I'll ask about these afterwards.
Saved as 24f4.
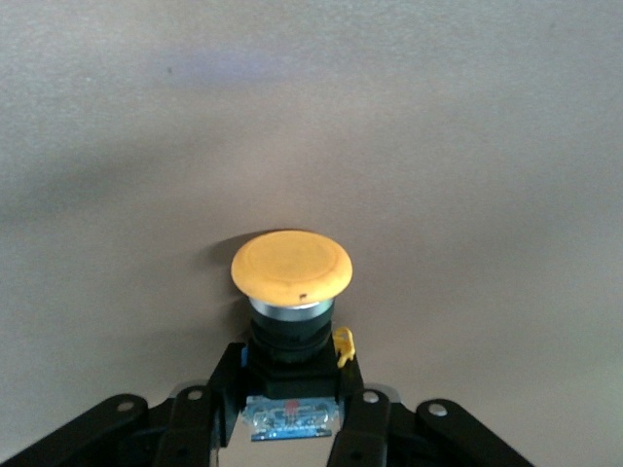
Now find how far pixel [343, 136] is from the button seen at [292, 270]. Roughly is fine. 5 cm
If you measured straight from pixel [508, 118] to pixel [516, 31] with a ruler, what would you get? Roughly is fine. 3 cm
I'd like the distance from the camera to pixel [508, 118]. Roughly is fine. 13 cm
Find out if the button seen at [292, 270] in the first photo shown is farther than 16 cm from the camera No
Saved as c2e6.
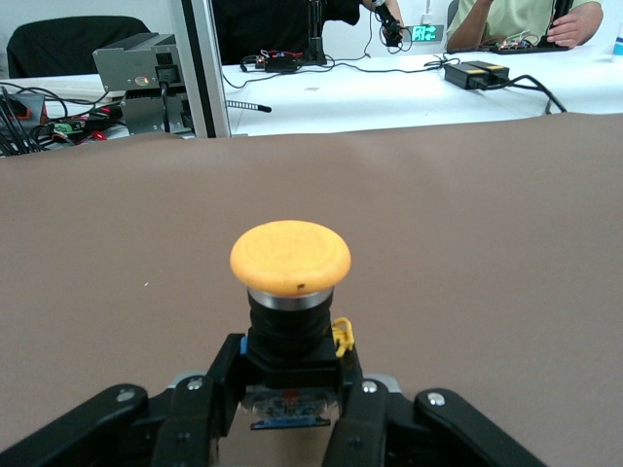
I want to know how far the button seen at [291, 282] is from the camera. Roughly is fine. 11 cm
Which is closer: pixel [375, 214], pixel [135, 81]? Pixel [375, 214]
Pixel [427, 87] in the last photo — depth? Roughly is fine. 75 cm
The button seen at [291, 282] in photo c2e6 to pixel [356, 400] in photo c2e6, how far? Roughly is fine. 4 cm
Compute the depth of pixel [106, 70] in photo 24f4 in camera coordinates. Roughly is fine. 10 cm
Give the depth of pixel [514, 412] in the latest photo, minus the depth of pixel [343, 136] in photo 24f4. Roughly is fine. 5 cm
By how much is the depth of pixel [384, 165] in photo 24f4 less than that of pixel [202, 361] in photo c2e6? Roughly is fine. 7 cm
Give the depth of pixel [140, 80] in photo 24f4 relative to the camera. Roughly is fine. 11 cm
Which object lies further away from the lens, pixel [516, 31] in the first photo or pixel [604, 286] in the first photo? Pixel [604, 286] in the first photo
